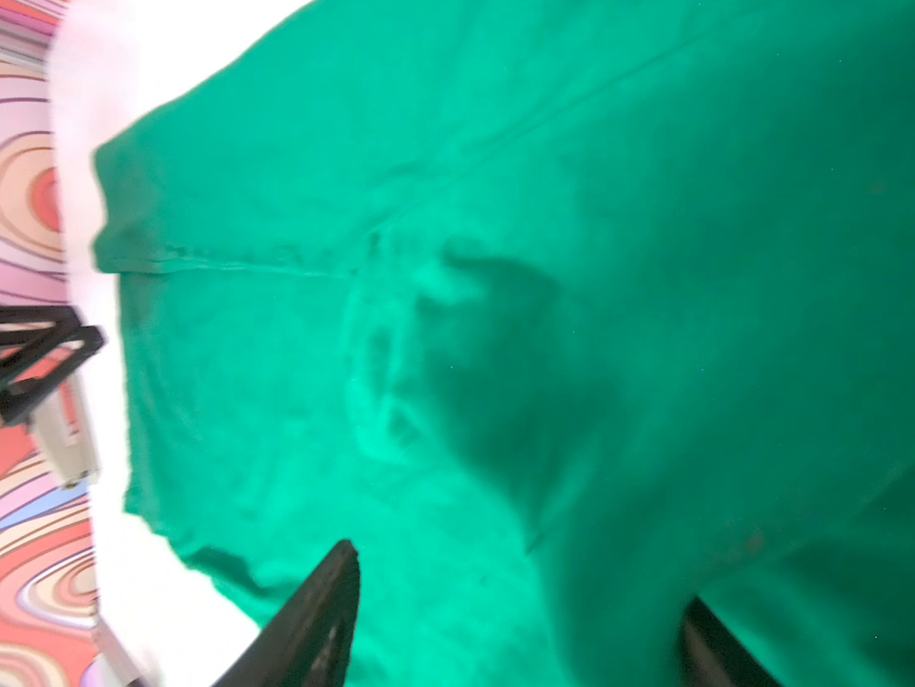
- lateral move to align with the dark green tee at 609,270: 3 centimetres right.
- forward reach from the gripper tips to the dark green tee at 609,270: 4 centimetres.
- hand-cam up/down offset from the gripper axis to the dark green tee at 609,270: 5 centimetres up.
